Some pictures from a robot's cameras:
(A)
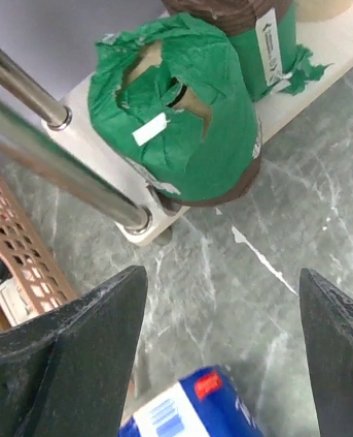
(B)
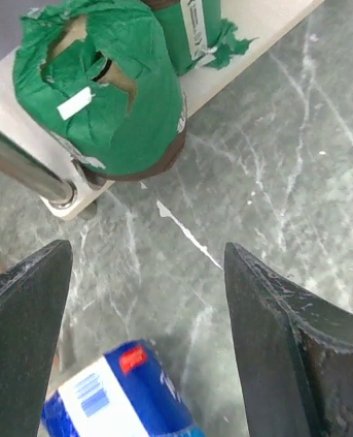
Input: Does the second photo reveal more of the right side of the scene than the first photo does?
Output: yes
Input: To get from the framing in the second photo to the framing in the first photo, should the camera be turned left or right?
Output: left
